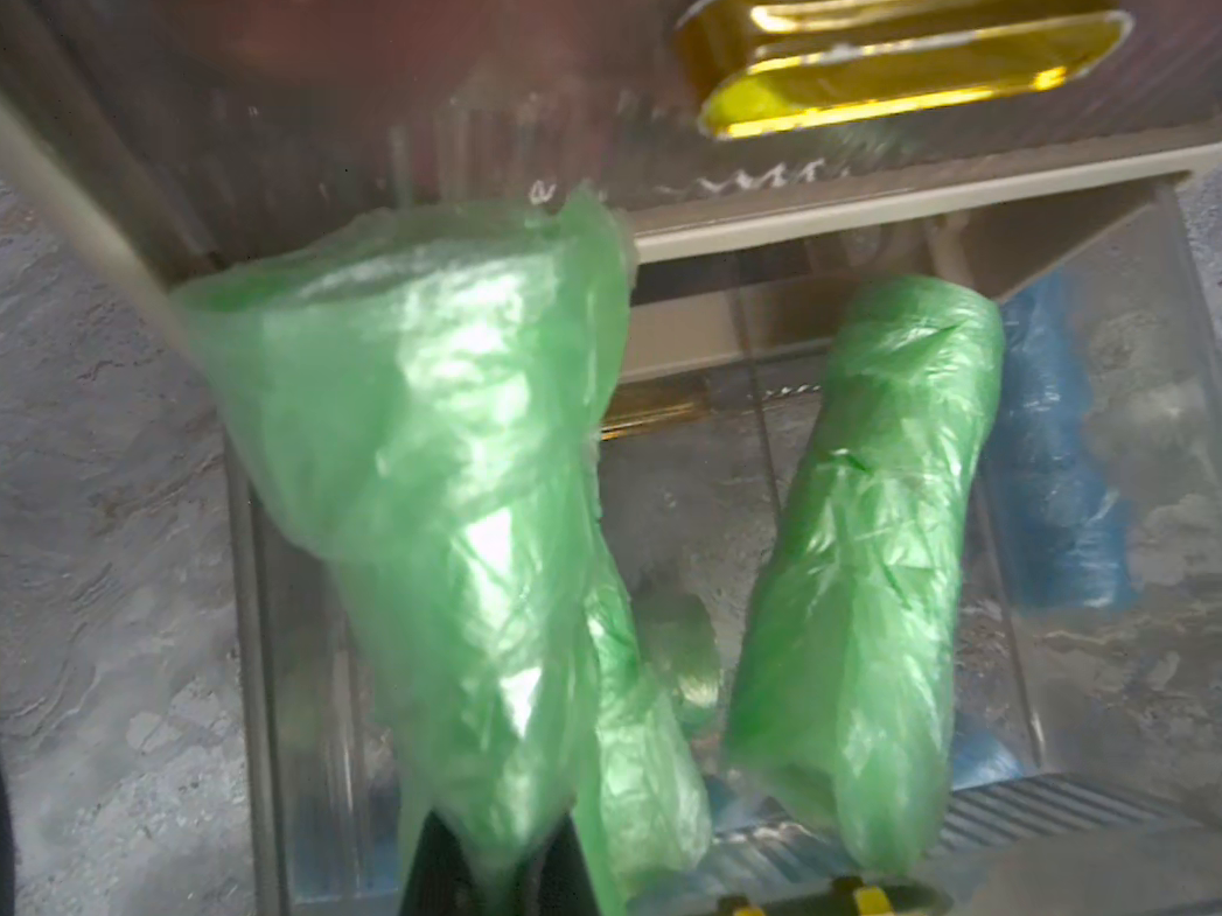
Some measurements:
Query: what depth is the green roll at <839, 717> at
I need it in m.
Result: I'd estimate 0.149 meters.
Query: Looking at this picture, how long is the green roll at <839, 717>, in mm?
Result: That's around 110 millimeters.
